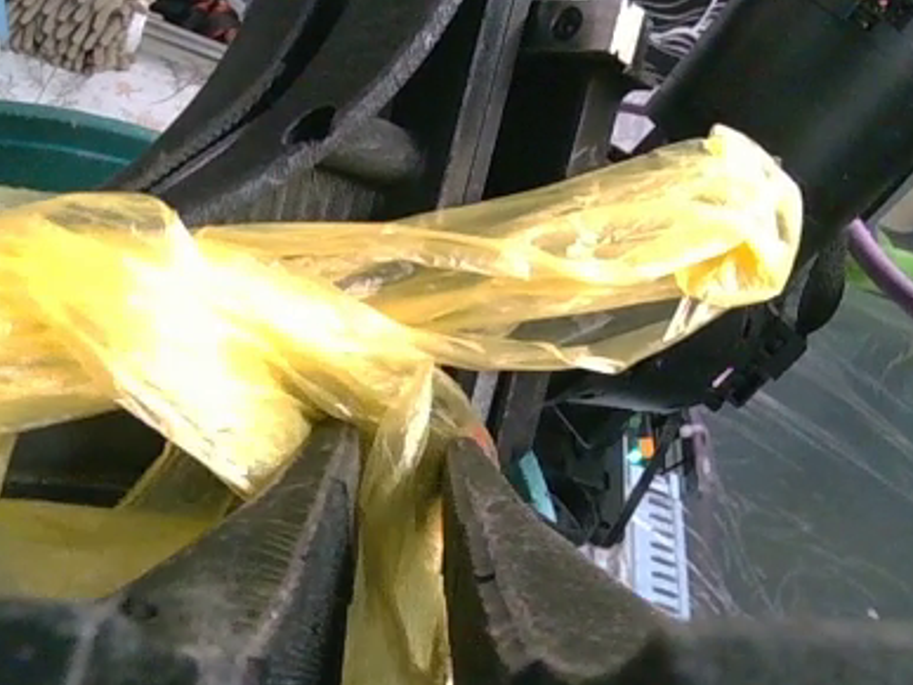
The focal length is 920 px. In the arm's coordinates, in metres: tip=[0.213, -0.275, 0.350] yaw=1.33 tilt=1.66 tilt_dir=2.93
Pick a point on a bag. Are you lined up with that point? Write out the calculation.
Bag: at (402, 570)
Going straight down, the gripper lands at: (395, 442)
Gap right in the picture: about 0.001 m
Gap up in the picture: about -0.024 m
Picture right, in the arm's axes = (cos(yaw), sin(yaw)) = (cos(1.33), sin(1.33)) = (0.238, 0.971)
Picture up, in the arm's axes = (-sin(yaw), cos(yaw)) = (-0.971, 0.238)
Move = gap right * picture right + gap up * picture up = 0.001 * (0.238, 0.971) + (-0.024) * (-0.971, 0.238) = (0.024, -0.005) m
Target = tip + move = (0.213, -0.275) + (0.024, -0.005) = (0.237, -0.280) m
Length of the move = sqrt(0.024^2 + (-0.005)^2) = 0.025 m
Lined up (within 0.02 m)? 0.025 >= 0.02, so no
